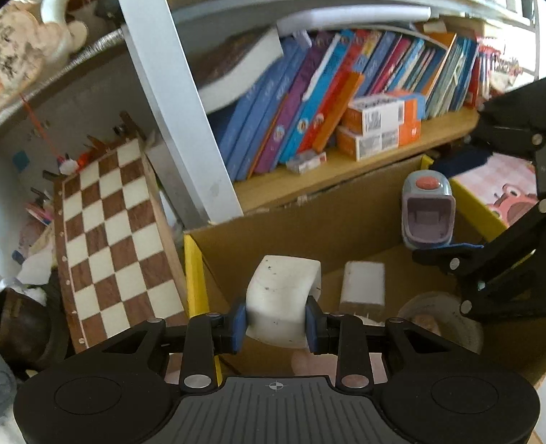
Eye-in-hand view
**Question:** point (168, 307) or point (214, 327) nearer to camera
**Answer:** point (214, 327)

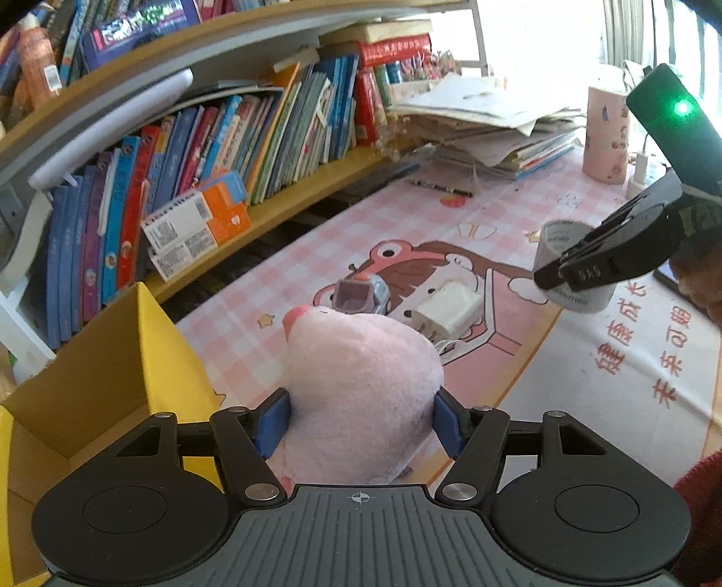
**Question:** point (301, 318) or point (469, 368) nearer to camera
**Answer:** point (301, 318)

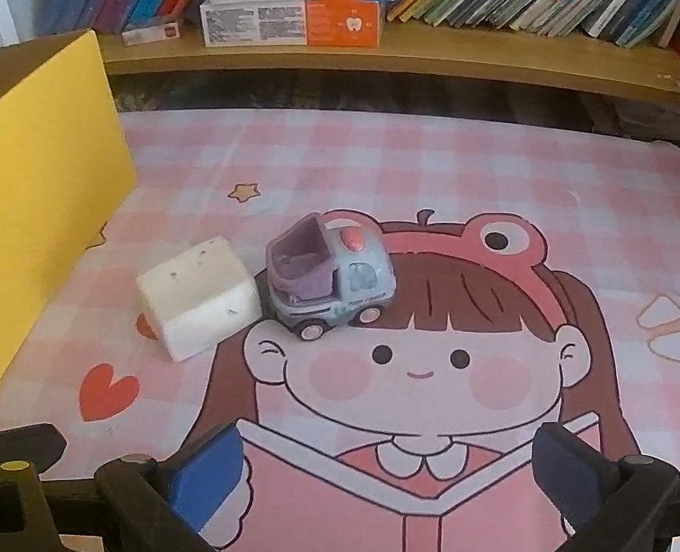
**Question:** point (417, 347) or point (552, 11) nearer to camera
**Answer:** point (417, 347)

